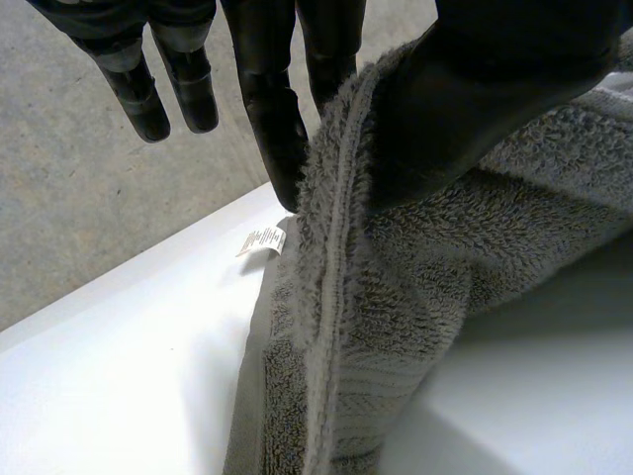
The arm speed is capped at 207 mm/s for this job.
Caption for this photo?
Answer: Black robotic hand gripping cloth
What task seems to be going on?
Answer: Handling or folding a towel
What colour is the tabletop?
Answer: The tabletop is white.
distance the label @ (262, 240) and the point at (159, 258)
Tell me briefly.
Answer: Approximately 19 cm.
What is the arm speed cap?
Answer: The arm speed is capped at 207 mm/s.
